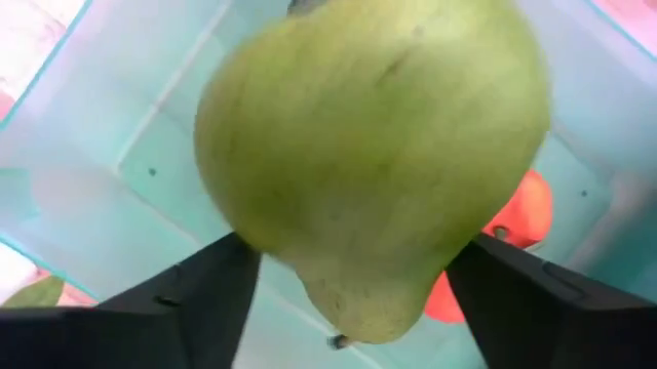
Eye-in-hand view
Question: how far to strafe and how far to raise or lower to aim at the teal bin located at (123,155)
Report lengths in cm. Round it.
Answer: 12 centimetres to the left and 1 centimetre up should do it.

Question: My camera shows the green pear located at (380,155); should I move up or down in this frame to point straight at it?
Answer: Needs to go up.

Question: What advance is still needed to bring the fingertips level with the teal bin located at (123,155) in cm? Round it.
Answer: About 8 centimetres along the axis.

